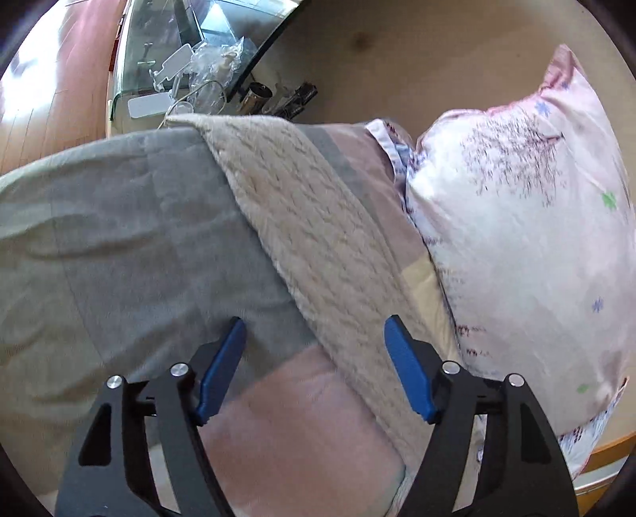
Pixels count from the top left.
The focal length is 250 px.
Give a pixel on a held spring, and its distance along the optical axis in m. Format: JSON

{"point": null, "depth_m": null}

